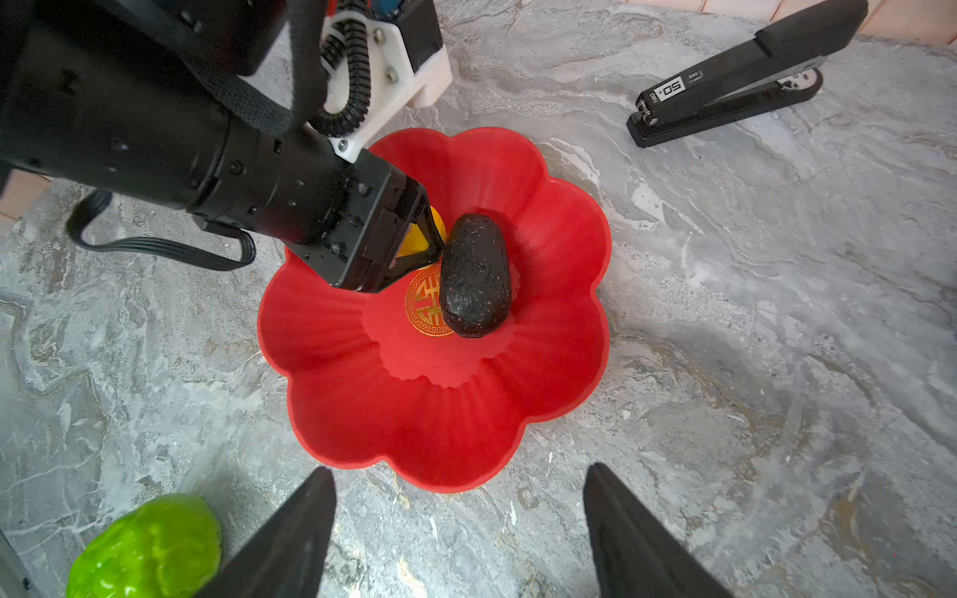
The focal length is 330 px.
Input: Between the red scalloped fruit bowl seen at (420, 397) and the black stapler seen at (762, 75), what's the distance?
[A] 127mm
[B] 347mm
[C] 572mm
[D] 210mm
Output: B
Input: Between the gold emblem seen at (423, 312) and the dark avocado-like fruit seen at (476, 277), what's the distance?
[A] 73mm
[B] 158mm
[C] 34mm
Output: A
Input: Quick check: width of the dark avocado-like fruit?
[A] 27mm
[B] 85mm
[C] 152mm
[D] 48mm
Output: D
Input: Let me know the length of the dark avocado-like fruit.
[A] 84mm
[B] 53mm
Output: A
